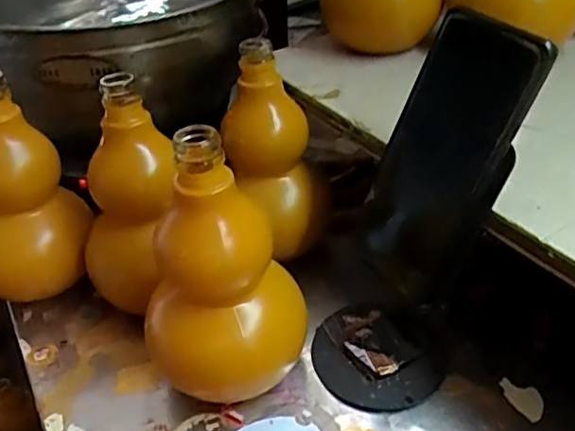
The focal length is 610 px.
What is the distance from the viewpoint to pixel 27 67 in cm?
47.4

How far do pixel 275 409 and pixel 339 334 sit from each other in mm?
75

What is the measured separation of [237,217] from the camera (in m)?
0.33

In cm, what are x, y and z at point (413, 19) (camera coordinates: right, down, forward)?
(11.2, -17.4, 54.1)

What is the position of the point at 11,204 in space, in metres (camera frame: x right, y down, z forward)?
(-0.202, -0.008, 0.447)

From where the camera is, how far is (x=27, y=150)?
435 millimetres

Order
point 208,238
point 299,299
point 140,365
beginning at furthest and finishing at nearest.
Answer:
point 140,365, point 299,299, point 208,238

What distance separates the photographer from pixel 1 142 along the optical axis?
16.62 inches

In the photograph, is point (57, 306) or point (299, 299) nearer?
point (299, 299)

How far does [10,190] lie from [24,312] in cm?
9.9

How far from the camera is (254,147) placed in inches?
18.28

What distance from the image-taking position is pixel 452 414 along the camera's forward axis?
1.274 feet

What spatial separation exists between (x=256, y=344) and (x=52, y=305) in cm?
20.0

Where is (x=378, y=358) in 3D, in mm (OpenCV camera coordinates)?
(61, 96, 409)

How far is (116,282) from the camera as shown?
44.6 centimetres

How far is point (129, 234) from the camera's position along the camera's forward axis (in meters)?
0.43

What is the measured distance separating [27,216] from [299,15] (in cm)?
60.2

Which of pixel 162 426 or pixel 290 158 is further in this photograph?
pixel 290 158

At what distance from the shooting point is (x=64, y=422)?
15.63 inches

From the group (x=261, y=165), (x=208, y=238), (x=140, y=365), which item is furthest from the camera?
(x=261, y=165)

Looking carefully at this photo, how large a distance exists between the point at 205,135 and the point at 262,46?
0.14 metres

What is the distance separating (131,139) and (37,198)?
95 mm

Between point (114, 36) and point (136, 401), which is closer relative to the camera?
point (136, 401)
